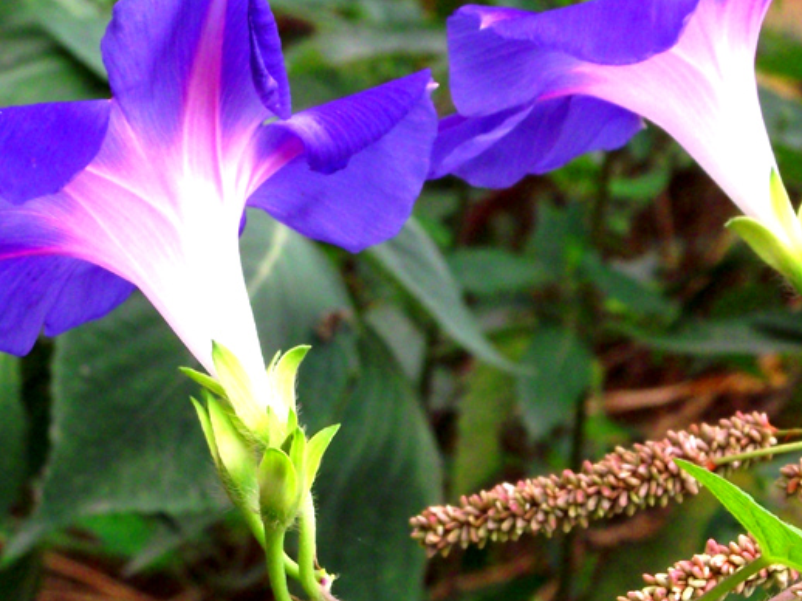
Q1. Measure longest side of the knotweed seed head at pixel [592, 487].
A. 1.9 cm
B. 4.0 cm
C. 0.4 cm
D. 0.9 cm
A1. B

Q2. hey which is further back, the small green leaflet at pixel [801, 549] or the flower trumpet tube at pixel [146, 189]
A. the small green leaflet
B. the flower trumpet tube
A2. B

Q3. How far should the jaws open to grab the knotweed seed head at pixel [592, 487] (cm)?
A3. 0.6 cm

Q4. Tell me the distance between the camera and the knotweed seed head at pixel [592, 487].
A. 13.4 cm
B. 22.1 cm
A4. B

